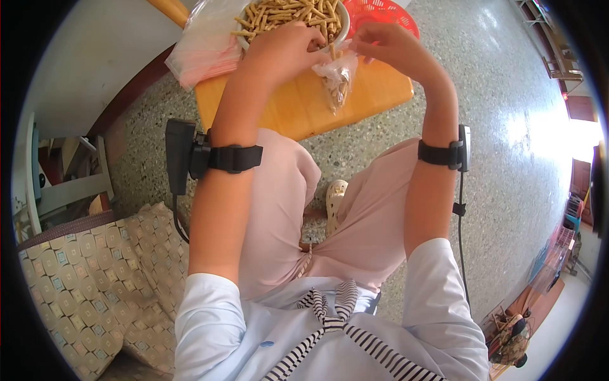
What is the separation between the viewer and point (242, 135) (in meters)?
0.17

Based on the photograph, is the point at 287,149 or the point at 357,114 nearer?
the point at 287,149

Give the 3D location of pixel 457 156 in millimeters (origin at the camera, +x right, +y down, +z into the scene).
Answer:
(182, -40, 186)

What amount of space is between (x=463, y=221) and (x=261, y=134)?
1160 millimetres

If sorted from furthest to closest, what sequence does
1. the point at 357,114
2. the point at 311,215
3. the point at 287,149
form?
1. the point at 311,215
2. the point at 357,114
3. the point at 287,149

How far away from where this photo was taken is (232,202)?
0.626 ft

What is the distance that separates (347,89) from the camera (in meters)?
0.30

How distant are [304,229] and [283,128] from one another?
56.7cm

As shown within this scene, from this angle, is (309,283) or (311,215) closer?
(309,283)

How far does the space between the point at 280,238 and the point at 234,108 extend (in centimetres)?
19.4

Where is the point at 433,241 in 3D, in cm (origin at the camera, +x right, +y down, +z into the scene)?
(16.9, 7.1, 22.0)

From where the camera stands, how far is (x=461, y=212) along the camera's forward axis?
0.791 ft

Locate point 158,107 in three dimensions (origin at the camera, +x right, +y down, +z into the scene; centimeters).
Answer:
(-75.2, -40.6, 68.7)

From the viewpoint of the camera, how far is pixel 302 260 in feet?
1.30

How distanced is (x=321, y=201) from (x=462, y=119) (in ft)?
2.79

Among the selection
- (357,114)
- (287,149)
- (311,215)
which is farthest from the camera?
(311,215)

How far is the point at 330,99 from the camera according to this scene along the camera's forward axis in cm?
31.3

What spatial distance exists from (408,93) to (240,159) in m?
0.36

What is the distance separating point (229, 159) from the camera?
16.9cm

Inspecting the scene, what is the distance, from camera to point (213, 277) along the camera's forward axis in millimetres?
183

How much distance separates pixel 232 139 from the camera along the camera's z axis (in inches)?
6.66

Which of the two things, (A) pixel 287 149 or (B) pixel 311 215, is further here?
(B) pixel 311 215

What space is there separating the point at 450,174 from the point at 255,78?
0.25 metres
